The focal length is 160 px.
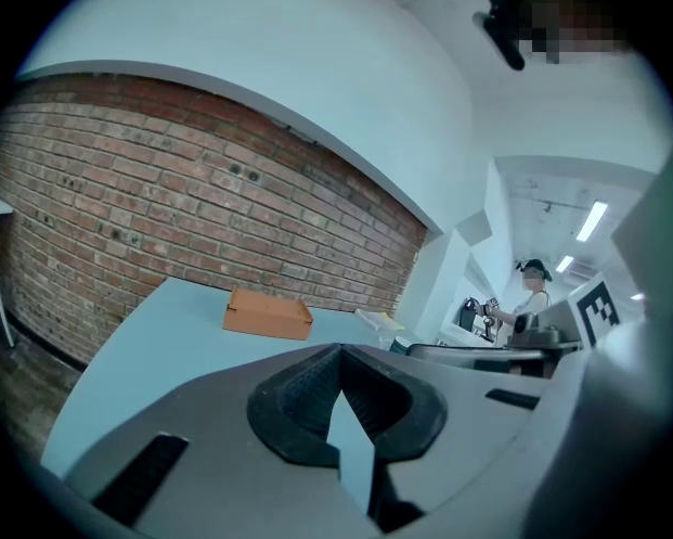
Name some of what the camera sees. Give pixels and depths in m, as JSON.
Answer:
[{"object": "orange box", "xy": [267, 315], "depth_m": 0.400}]

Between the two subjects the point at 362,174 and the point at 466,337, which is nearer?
the point at 362,174

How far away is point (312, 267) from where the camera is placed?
701 millimetres

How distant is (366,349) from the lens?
0.343 feet

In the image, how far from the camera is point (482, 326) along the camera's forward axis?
2.022 meters

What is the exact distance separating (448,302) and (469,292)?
1.337m

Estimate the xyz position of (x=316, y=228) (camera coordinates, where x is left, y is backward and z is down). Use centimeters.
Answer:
(8.1, -66.2, -17.2)

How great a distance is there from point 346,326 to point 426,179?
826mm

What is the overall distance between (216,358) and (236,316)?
117 millimetres

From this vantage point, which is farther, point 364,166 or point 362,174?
point 362,174

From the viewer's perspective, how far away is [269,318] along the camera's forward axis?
40.4 cm

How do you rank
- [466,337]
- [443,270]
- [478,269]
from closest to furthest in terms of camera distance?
[443,270], [466,337], [478,269]

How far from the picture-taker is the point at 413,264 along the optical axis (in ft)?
3.417

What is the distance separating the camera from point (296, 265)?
2.170ft

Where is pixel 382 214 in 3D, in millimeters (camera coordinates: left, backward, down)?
(-236, -804, -287)

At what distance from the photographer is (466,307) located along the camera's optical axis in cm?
178.5

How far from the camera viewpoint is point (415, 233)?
97.4 cm

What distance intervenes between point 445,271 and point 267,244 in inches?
40.53
